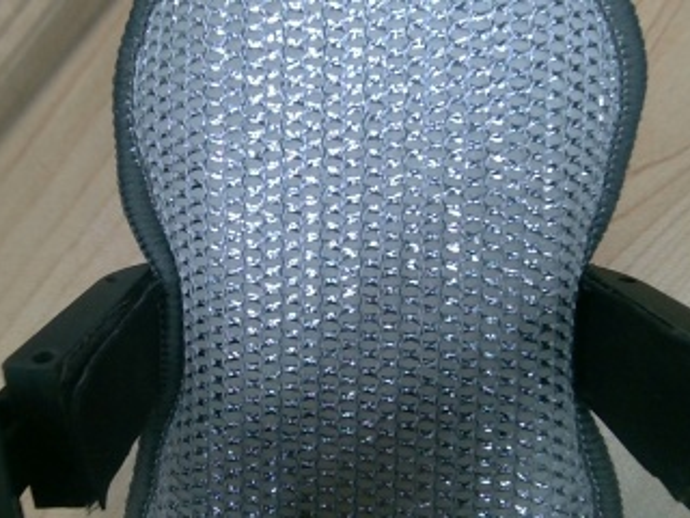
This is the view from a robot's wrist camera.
At what distance from the camera does the spot at pixel (503, 275) appear? No need to be exact. Don't use digits.

Eight centimetres

Estimate how far from the lens the spot at pixel (501, 277) is. No need to be exact. Don't use digits.

Eight centimetres

depth of the spot at pixel (3, 257) relative to the spot at pixel (561, 214), how much more
No need to be exact. Don't use digits.

Four centimetres

Give the 3D distance separating the spot at pixel (3, 257) and the spot at pixel (503, 275). No need to be exact. Don't use digits.

Thirteen centimetres

Could you estimate how far the spot at pixel (566, 171) is from the camera? No need to be exact. Don't use digits.

Eight centimetres

